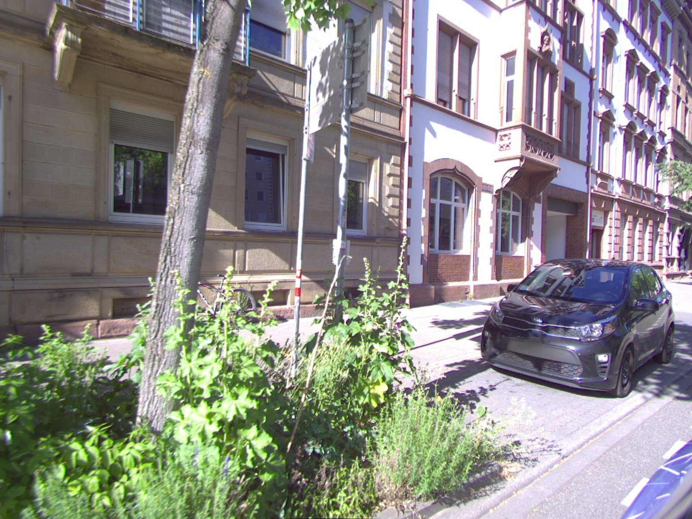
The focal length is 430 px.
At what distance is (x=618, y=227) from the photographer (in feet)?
67.8

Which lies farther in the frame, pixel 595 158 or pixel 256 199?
pixel 595 158

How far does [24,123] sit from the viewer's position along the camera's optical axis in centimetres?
558

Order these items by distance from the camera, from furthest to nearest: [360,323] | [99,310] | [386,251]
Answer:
[386,251] > [360,323] > [99,310]

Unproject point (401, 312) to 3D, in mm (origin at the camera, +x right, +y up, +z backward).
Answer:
(1245, -1144, -9811)

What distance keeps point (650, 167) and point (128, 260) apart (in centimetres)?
2757

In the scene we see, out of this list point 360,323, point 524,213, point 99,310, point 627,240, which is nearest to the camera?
point 99,310

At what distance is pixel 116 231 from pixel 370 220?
219 inches

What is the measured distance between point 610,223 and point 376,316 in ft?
54.7

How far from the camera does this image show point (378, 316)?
9047mm

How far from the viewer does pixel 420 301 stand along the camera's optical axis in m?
11.1

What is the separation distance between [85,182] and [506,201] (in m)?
14.6

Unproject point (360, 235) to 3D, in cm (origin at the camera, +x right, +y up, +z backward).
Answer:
(34, 56, -1010)

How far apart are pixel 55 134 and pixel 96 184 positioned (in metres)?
6.16

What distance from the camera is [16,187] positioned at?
5.53 m

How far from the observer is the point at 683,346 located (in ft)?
25.3

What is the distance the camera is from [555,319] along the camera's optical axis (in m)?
5.02

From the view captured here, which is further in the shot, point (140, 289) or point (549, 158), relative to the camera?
point (549, 158)

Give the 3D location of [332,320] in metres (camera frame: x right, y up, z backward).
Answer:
(-0.26, -1.14, -8.29)

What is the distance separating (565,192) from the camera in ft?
55.9

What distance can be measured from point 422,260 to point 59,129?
8322mm

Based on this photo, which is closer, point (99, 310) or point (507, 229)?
point (99, 310)

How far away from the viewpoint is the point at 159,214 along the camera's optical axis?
7.02 metres
